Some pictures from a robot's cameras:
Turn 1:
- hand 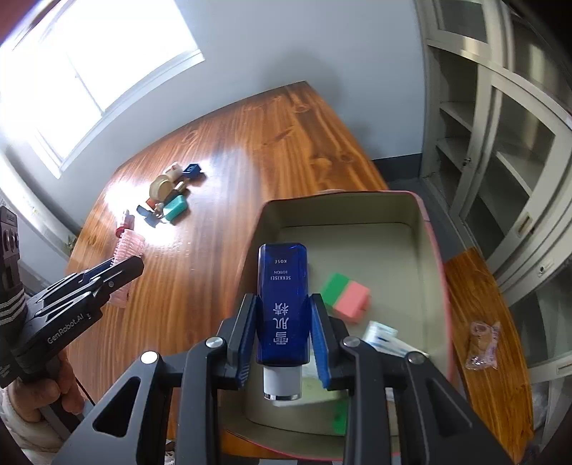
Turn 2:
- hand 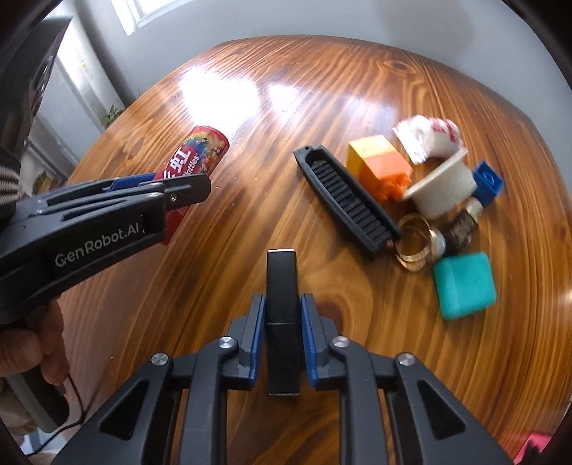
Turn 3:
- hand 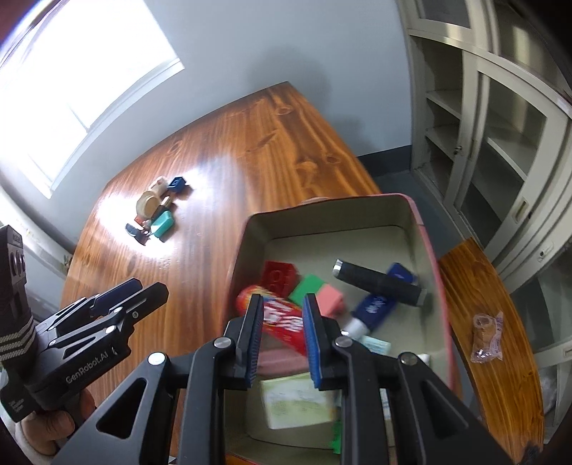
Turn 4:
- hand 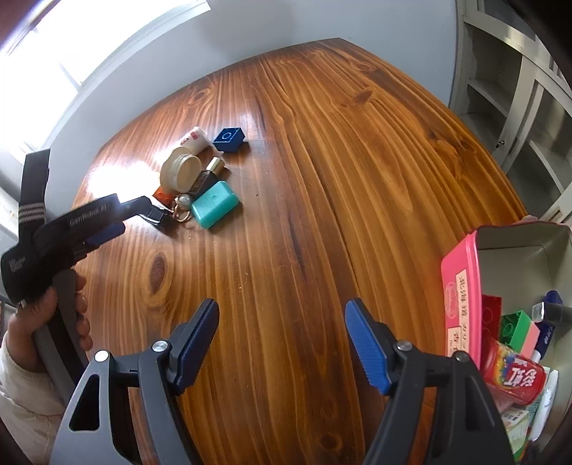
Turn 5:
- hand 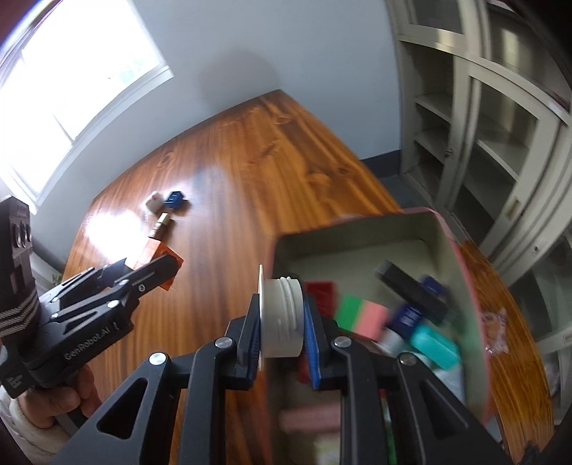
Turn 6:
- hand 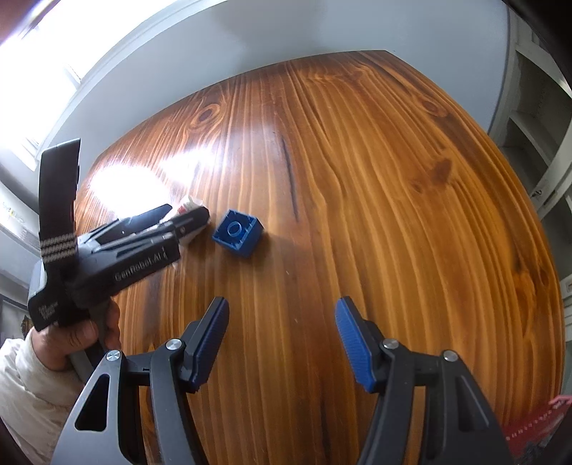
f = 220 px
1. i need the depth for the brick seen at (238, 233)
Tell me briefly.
Estimated at 178 mm.
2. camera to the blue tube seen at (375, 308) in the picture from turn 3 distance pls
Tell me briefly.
About 179 mm.
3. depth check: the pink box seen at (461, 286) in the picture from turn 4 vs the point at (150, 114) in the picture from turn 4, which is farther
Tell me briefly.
the point at (150, 114) in the picture from turn 4
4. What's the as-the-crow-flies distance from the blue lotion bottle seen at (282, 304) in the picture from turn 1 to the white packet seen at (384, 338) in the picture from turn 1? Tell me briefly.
About 115 mm, straight-line.
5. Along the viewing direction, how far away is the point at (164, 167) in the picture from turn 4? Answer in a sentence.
The point at (164, 167) in the picture from turn 4 sits about 226 mm away.
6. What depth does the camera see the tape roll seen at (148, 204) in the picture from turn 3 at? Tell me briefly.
Close to 392 mm.
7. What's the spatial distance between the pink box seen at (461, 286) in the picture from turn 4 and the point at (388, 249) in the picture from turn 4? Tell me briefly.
Best guess: 74 mm.
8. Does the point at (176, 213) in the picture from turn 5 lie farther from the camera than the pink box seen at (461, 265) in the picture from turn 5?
Yep.
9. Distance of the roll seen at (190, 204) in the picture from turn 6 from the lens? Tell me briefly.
190 mm from the camera.
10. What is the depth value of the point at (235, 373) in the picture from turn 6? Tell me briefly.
Depth: 149 mm.
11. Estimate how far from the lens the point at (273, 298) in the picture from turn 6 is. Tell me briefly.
169 mm, roughly.
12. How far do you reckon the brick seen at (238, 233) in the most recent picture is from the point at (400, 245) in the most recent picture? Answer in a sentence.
I get 132 mm.
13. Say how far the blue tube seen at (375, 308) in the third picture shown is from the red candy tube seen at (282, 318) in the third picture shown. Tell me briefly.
Around 84 mm.
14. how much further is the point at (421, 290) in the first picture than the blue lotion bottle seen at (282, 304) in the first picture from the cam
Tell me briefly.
84 mm behind.
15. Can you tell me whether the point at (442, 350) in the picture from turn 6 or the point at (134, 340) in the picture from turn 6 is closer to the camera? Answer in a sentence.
The point at (442, 350) in the picture from turn 6 is in front.
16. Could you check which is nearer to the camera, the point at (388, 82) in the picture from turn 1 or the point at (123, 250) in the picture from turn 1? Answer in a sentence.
The point at (123, 250) in the picture from turn 1 sits closer.
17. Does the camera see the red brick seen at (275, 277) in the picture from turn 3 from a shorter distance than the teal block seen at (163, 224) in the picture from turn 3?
Yep.
